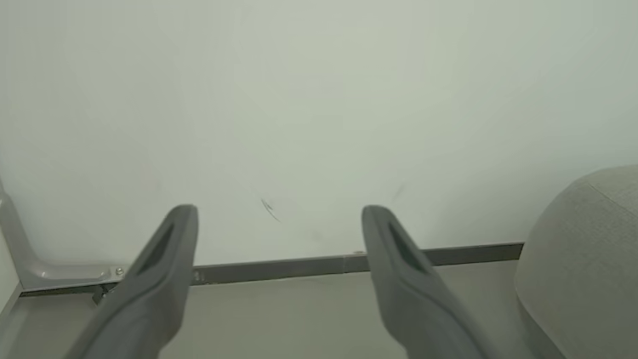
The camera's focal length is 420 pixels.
lens-to-surface at (266, 105) distance:
73.6cm.
distance from camera to the surface at (114, 34):
63.7cm.
closer one (the surface at (435, 252), the surface at (603, 196)):
The surface at (603, 196).
depth at the surface at (585, 119):
85.6cm.
camera range to the surface at (596, 41):
77.8cm.
d(the surface at (603, 196), the surface at (435, 252)):
41.3cm.
point-to-point distance the surface at (589, 200)–the surface at (585, 119):
33.7cm.
estimated depth of the surface at (589, 200):
59.8cm.
